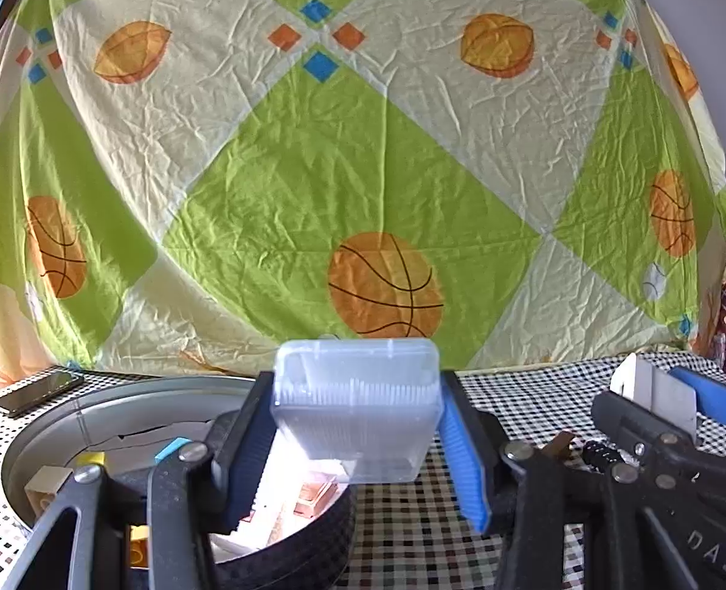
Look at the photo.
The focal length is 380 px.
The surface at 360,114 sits 44.7 centimeters from the camera.
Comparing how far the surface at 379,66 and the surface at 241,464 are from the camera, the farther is the surface at 379,66.
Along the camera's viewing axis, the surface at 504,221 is 48.6 centimeters out.
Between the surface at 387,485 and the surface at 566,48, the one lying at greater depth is the surface at 566,48.
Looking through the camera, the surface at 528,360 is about 54.0 centimeters away.
